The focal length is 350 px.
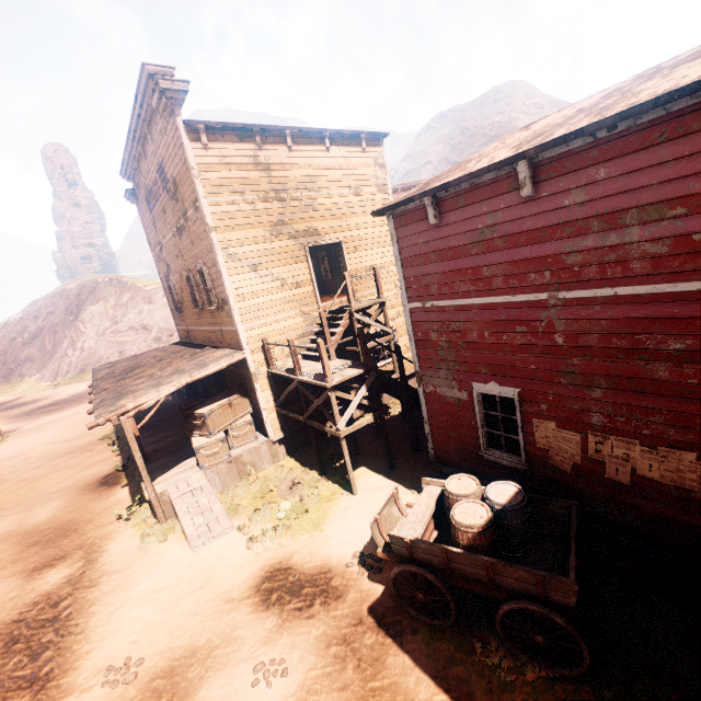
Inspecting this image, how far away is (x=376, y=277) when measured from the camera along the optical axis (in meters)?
12.4

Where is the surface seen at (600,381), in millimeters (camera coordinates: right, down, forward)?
(3788, 472, 5305)

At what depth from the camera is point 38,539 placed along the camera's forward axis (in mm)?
11086

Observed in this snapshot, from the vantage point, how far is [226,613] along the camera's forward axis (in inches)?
278

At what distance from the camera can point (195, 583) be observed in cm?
800

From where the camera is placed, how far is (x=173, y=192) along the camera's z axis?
41.1 ft

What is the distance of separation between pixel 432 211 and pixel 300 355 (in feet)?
25.2

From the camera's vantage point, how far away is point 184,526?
9.55 metres

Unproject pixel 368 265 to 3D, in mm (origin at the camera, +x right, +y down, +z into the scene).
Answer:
(752, -3531, 14578)

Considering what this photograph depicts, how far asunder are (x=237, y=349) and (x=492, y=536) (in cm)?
958

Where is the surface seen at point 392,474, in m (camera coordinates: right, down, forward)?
(1.25, 3.70, 10.43)

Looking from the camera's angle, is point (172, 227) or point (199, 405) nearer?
point (199, 405)

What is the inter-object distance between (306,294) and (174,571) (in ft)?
29.6

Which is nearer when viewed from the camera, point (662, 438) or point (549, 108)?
point (662, 438)

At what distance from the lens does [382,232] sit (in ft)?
49.1

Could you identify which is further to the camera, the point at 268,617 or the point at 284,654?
the point at 268,617

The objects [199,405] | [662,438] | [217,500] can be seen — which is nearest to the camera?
[662,438]

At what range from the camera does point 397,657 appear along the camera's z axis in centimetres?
561

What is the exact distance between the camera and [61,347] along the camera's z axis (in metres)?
50.7

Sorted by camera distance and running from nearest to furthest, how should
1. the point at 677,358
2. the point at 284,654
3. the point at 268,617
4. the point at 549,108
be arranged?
the point at 677,358 < the point at 284,654 < the point at 268,617 < the point at 549,108

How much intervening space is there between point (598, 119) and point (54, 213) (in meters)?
97.2

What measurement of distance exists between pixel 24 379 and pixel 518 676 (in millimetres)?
67922

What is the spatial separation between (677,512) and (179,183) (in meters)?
14.7
